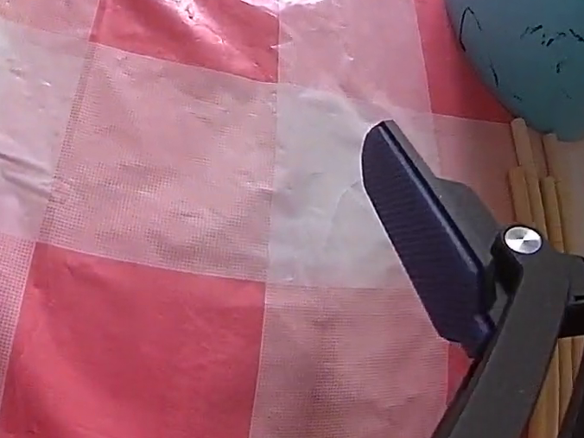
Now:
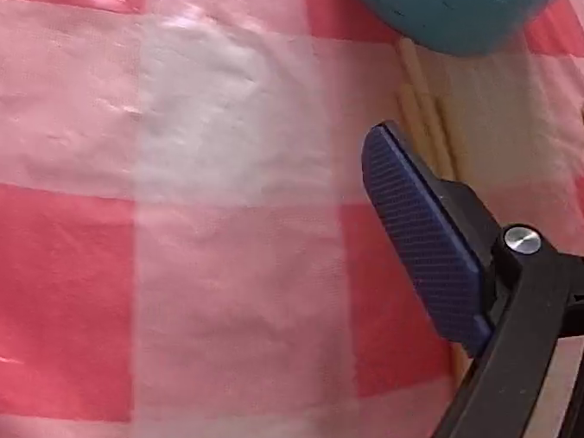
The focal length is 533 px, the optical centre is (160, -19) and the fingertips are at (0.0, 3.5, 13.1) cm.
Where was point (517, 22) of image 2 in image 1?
out of view
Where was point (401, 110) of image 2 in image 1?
[510, 190]
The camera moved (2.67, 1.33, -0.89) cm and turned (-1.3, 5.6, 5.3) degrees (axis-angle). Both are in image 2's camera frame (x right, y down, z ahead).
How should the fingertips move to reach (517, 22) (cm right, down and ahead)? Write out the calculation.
Same point in image 1: out of view, so can't triangulate
Estimated depth ~ 15.8 cm
Right of the camera ~ 12.7 cm
Down from the camera ~ 1.5 cm
Offset = (right, down, depth) - fingertips = (12.7, 1.5, 15.8) - (0.0, 3.5, 13.1) = (12.7, -2.0, 2.7) cm
Between the fingers? no
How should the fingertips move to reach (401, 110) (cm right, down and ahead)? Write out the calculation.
Same point in image 1: (510, 190)
Lens distortion: too large to triangulate
Estimated depth ~ 15.6 cm
Right of the camera ~ 7.8 cm
Down from the camera ~ 4.1 cm
Offset = (right, down, depth) - fingertips = (7.8, 4.1, 15.6) - (0.0, 3.5, 13.1) = (7.8, 0.6, 2.5) cm
Between the fingers? no
